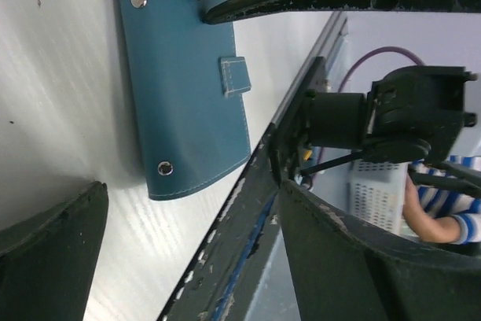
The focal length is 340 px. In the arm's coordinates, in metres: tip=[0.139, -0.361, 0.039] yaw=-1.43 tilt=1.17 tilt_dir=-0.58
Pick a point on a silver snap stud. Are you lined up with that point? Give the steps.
Silver snap stud: at (139, 1)
Where the gripper would land if it went straight down: (165, 184)
Offset right in the image ≈ -0.008 m
Offset up in the image ≈ 0.080 m
Image right, in the arm's axes = (cos(yaw), sin(yaw)) = (cos(-1.43), sin(-1.43)) = (0.140, -0.990)
Image up, in the arm's axes = (-sin(yaw), cos(yaw)) = (0.990, 0.140)
Move = offset right × image right + offset up × image up = -0.008 × (0.140, -0.990) + 0.080 × (0.990, 0.140) = (0.078, 0.019) m
New position = tip + move = (0.139, -0.361) + (0.078, 0.019) = (0.217, -0.342) m
Length of the move = √(0.078² + 0.019²) = 0.080 m
Lined up (within 0.02 m)? 0.080 ≥ 0.02, so no
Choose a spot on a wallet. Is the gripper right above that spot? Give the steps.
Wallet: at (188, 71)
Where the gripper would land if it went straight down: (165, 184)
Offset right in the image ≈ 0.014 m
Offset up in the image ≈ 0.051 m
Image right, in the arm's axes = (cos(yaw), sin(yaw)) = (cos(-1.43), sin(-1.43)) = (0.140, -0.990)
Image up, in the arm's axes = (-sin(yaw), cos(yaw)) = (0.990, 0.140)
Move = offset right × image right + offset up × image up = 0.014 × (0.140, -0.990) + 0.051 × (0.990, 0.140) = (0.052, -0.007) m
New position = tip + move = (0.139, -0.361) + (0.052, -0.007) = (0.191, -0.368) m
Length of the move = √(0.052² + (-0.007)²) = 0.052 m
Lined up (within 0.02 m)? 0.052 ≥ 0.02, so no
